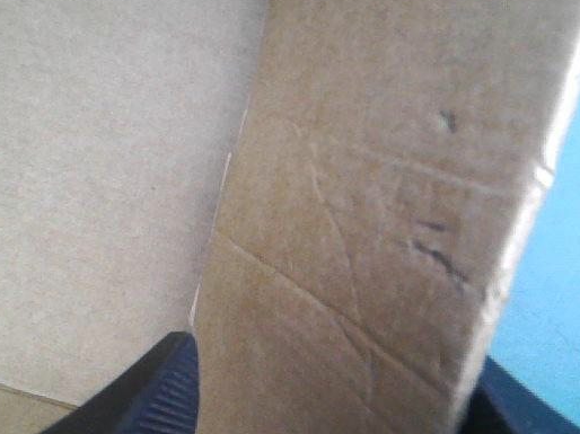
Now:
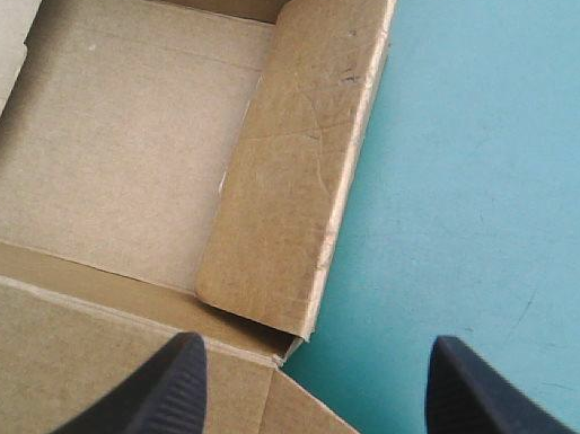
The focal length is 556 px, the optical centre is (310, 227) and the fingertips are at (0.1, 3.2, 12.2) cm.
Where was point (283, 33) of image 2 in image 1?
[288, 8]
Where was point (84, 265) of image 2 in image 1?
out of view
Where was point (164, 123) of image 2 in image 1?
[82, 156]
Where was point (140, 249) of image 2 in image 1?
[75, 363]
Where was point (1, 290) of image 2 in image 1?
out of view
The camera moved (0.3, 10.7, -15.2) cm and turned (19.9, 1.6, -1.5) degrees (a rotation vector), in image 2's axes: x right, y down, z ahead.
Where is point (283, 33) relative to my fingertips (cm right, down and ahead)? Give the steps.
Match in image 1: (288, 8)
Lens distortion: small
Without the rotation = (288, 8) rotated by (-19.9, -1.6, 1.5) degrees = (277, 211)
Disparity in y = 211 - 33 = 178 px
Pixels from centre = 211 - 227 = -16 px
Depth = (focal length * move down - pixels from centre * move ahead) / disparity = (556 * 10.7 - (-16) * (-15.2)) / 178 = (5949.2 - 243.2) / 178 = 5706 / 178 = 32.1 cm
Right of the camera = (x - centre x) * depth / focal length = (283 - 310) * 32.1 / 556 = -1.6 cm
Down from the camera = (y - centre y) * depth / focal length = (33 - 227) * 32.1 / 556 = -11.2 cm
From the fingertips = (right, down, depth) - fingertips = (-1.6, -11.2, 32.1) - (0.1, 3.2, 12.2) = (-1.7, -14.4, 19.9) cm
Between the fingers? no
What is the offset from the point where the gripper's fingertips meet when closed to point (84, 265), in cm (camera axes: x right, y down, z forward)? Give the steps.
Match in image 1: out of view, so can't triangulate
Depth by eye ~ 33.5 cm
Right of the camera = (x - centre x) * depth / focal length = (84 - 310) * 33.5 / 556 = -13.6 cm
Down from the camera = (y - centre y) * depth / focal length = (265 - 227) * 33.5 / 556 = 2.3 cm
From the fingertips = (right, down, depth) - fingertips = (-13.6, 2.3, 33.5) - (0.1, 3.2, 12.2) = (-13.7, -0.9, 21.3) cm
Between the fingers? no
